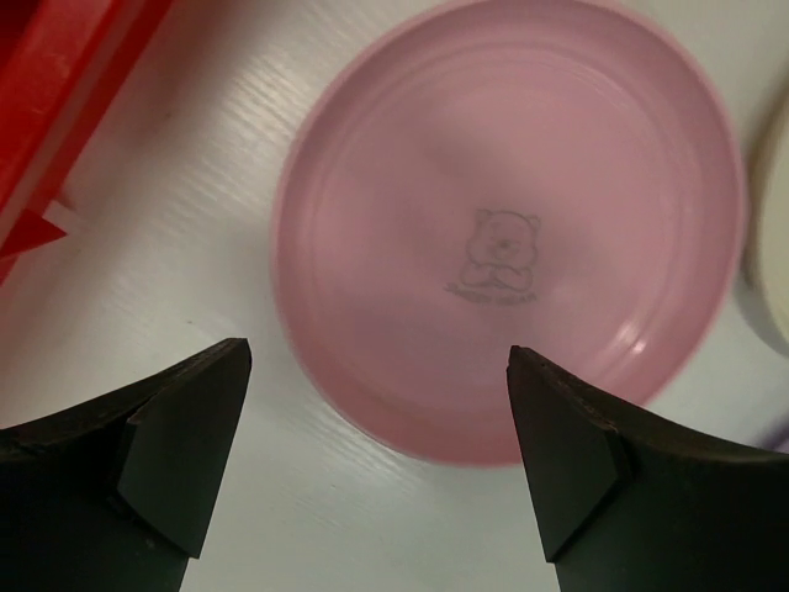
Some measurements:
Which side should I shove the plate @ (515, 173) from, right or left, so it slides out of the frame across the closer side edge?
Left.
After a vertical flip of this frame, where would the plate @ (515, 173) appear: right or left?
Right.
